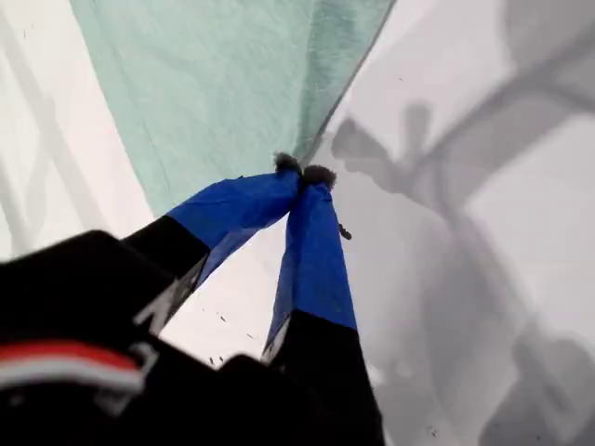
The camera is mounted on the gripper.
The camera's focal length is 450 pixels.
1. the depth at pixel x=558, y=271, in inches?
around 5.8 in
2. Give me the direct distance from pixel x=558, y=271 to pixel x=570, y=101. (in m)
around 0.053 m
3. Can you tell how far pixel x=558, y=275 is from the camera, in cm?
around 14.8 cm
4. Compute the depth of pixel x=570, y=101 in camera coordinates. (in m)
around 0.137 m
